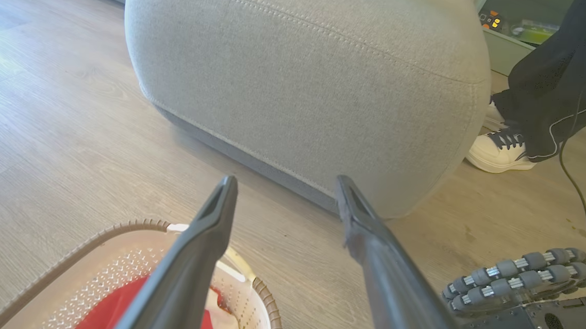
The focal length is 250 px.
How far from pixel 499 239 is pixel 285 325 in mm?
528

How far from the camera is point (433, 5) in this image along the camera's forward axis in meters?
0.334

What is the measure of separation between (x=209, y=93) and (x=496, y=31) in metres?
1.533

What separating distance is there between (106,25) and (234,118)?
855 mm

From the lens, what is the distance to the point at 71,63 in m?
0.696

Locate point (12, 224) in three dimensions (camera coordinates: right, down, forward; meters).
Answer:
(-0.466, 0.101, 0.401)

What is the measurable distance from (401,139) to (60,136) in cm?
67.5

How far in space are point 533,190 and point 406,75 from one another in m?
0.752

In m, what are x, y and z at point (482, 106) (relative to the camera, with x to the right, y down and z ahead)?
(0.225, -0.068, 0.292)

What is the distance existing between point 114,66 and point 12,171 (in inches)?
15.93

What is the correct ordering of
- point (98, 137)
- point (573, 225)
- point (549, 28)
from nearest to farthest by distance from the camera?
point (98, 137) → point (573, 225) → point (549, 28)

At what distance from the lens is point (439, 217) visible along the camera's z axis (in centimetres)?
58.7

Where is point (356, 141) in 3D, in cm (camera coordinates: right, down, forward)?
(8.1, -2.9, 32.4)

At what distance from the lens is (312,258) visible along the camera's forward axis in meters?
0.464

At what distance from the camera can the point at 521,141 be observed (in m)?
0.688

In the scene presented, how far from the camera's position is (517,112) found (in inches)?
28.61

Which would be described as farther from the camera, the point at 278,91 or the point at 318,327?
the point at 318,327

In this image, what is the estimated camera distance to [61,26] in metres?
0.814

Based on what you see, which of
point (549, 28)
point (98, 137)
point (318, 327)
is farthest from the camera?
point (549, 28)

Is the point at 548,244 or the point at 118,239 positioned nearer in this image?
the point at 118,239

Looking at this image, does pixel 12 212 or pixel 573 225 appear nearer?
pixel 12 212

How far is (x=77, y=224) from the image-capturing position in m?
0.424

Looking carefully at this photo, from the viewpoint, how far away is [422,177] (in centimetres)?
33.4
